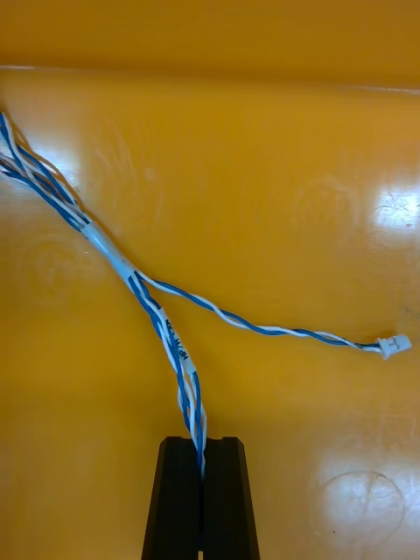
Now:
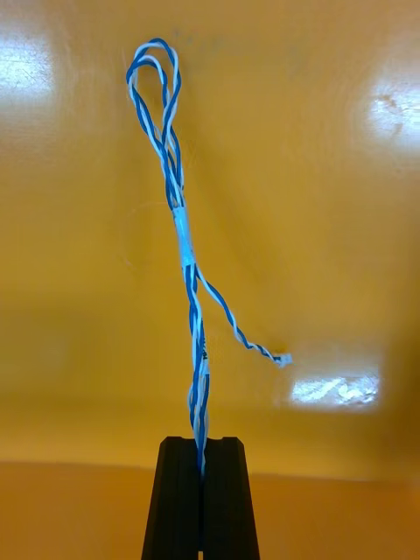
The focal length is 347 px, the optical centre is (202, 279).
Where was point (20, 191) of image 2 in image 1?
hidden
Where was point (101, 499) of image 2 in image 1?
out of view
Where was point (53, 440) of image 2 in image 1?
out of view
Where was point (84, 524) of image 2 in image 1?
out of view
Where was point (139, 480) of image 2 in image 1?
out of view
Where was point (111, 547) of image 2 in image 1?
out of view
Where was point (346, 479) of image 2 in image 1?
out of view
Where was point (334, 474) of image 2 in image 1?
out of view
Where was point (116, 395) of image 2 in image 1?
out of view
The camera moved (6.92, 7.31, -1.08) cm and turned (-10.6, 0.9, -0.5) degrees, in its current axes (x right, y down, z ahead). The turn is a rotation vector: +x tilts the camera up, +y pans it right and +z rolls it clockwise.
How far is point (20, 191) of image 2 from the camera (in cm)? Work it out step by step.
Match in image 1: hidden, so can't triangulate
Depth by eye: about 13.5 cm
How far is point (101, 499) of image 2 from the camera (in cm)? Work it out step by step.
Match in image 1: out of view, so can't triangulate
Depth by eye: about 17.8 cm
